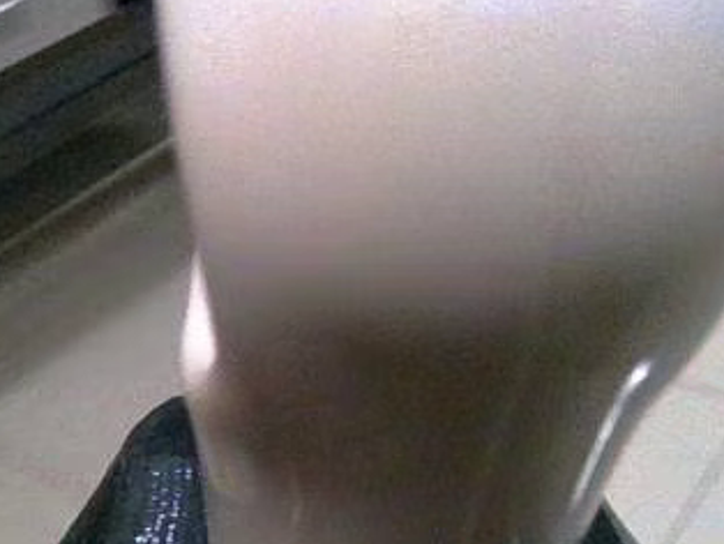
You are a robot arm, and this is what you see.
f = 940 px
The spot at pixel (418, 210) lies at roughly 2.8 inches from the camera.
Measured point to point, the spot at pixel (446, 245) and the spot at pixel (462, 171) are 0.2 inches apart.
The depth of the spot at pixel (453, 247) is 2.8 inches.
